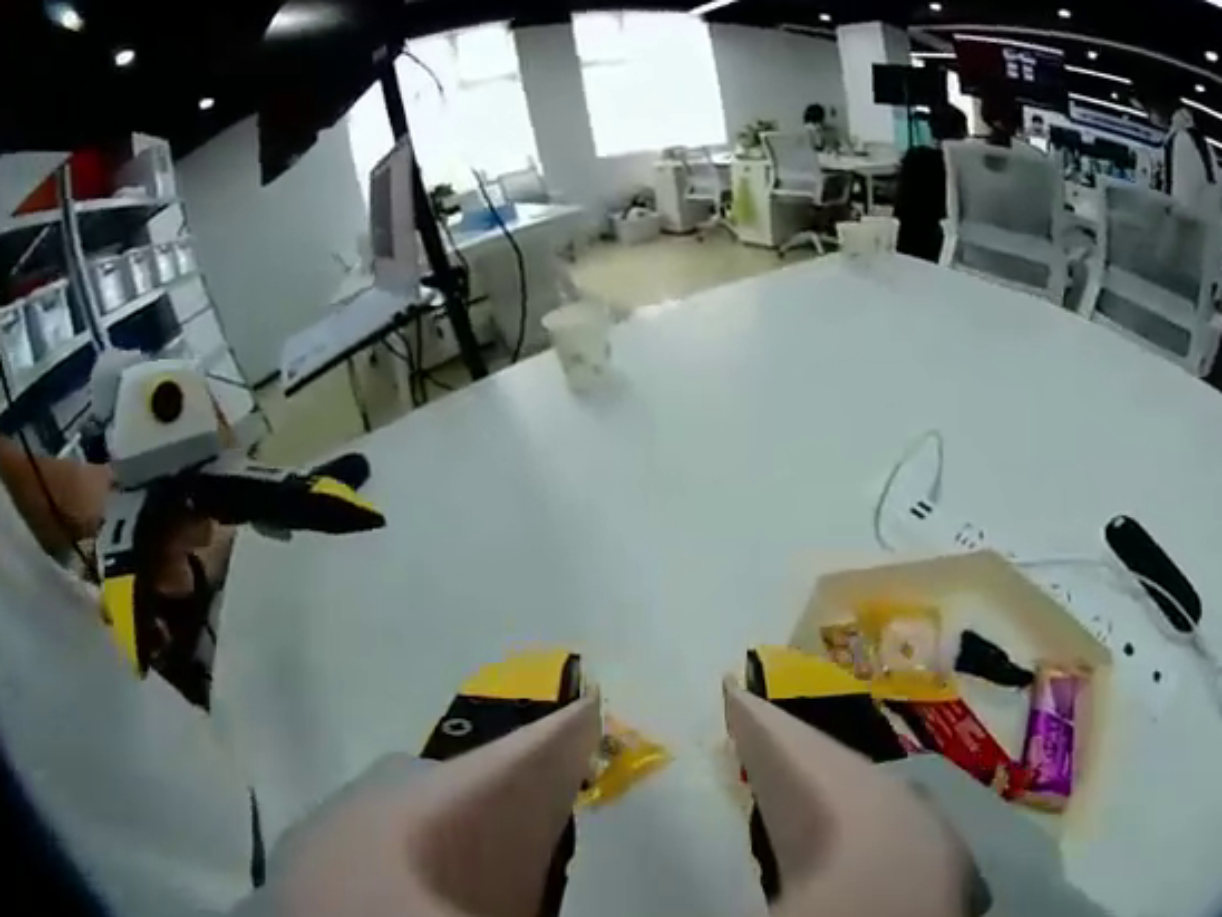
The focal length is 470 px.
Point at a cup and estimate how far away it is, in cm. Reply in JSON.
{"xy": [576, 324], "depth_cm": 47.7}
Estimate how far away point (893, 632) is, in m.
0.22
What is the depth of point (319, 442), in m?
2.07
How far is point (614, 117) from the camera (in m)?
4.00
